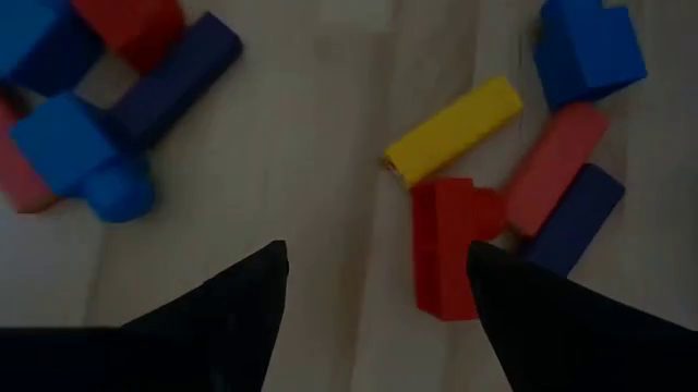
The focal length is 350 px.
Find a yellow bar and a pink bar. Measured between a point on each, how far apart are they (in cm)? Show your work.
Yellow bar: at (453, 131), depth ≈ 18.3 cm
Pink bar: at (551, 154), depth ≈ 18.3 cm
Gap across the image ≈ 5.3 cm
Depth gap = 18.3 - 18.3 = 0.0 cm
Distance = √(gap across the image² + depth gap²) = √(5.3² + 0.0²) = 5.3 cm
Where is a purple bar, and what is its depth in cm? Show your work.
Location: (573, 219)
Opposite edges: (555, 208), (593, 236)
Size in pixels = √((593 - 555)² + (236 - 208)²) = 47 px
Actual size ≈ 2.4 cm
Depth = focal length · actual size / size in pixels = 350 · 2.4 / 47 = 17.9 cm
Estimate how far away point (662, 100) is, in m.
0.20
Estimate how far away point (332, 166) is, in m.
0.19
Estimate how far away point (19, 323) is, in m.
0.18
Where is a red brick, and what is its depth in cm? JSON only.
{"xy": [447, 245], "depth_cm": 15.7}
